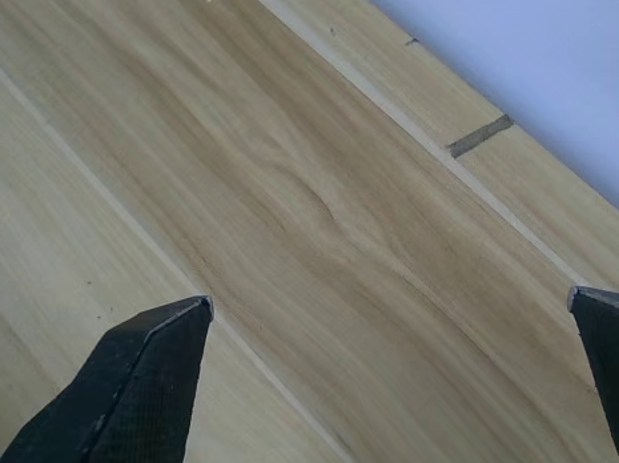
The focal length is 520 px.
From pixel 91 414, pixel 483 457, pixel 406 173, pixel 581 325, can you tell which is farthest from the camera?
pixel 406 173

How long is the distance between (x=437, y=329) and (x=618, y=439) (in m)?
0.135

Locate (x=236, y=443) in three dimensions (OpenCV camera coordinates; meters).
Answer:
(-0.027, 0.079, 0.191)

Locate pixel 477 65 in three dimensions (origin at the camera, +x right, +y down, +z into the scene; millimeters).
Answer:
(103, -101, 314)

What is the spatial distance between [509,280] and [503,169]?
5.9 centimetres

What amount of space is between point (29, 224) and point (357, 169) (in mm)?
144

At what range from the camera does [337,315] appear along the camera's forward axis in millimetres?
216

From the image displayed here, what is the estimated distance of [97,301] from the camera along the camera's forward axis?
0.214 meters

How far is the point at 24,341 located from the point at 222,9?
18.9 cm

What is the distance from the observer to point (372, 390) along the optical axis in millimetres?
203

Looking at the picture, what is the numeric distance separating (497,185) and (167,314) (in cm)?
20.2

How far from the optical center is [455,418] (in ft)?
0.656

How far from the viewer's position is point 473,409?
0.202 metres

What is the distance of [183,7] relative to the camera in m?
0.283

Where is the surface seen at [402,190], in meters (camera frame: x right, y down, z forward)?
(0.044, -0.018, 0.243)

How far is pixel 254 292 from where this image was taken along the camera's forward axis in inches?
8.60

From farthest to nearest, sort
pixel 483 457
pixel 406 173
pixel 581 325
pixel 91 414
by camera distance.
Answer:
pixel 406 173 → pixel 483 457 → pixel 581 325 → pixel 91 414

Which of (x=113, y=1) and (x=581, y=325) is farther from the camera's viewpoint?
(x=113, y=1)

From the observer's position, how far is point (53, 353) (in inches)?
8.08

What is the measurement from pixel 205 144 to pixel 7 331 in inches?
4.42

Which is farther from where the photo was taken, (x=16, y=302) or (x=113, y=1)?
(x=113, y=1)

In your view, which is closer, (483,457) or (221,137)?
(483,457)

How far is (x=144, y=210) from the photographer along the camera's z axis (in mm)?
232
